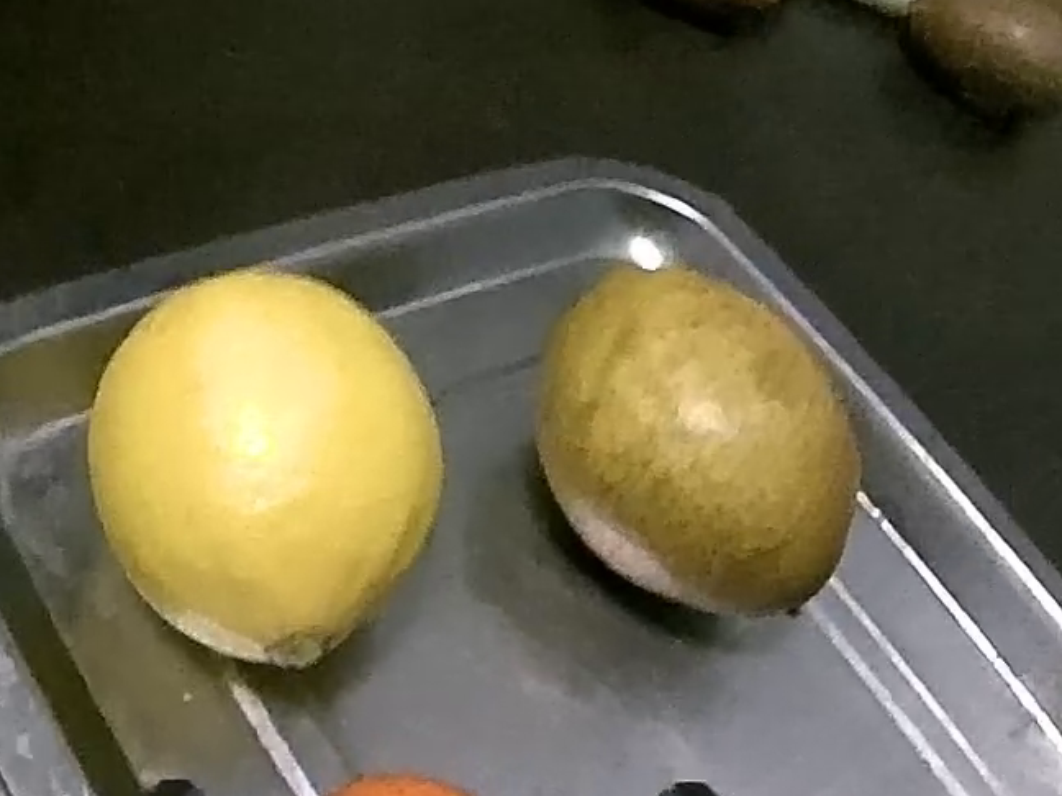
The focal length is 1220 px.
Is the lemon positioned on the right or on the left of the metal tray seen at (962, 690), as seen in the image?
Left

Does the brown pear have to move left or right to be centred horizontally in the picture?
Left

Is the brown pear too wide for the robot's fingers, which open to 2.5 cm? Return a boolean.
True

